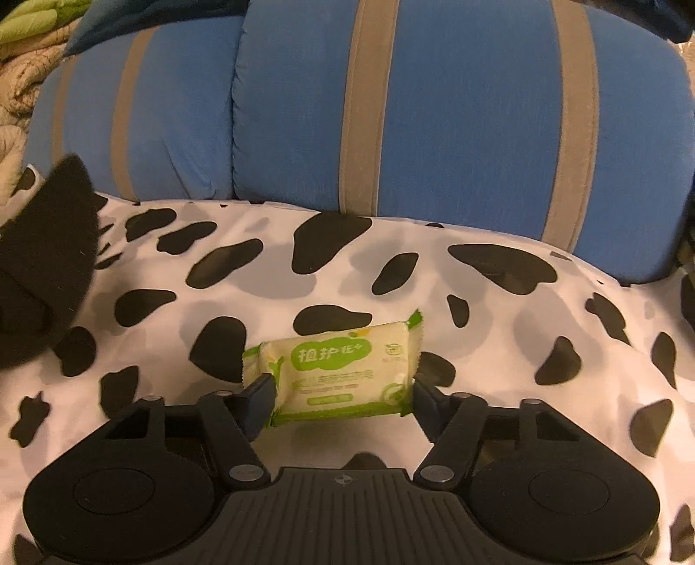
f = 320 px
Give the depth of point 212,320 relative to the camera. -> approx. 26.5 centimeters
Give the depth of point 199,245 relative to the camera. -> approx. 33.0 centimeters
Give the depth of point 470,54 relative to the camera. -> approx. 22.8 centimeters
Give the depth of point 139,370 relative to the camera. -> approx. 21.9 centimeters
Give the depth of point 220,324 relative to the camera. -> approx. 26.3 centimeters
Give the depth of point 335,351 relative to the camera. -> approx. 14.0 centimeters
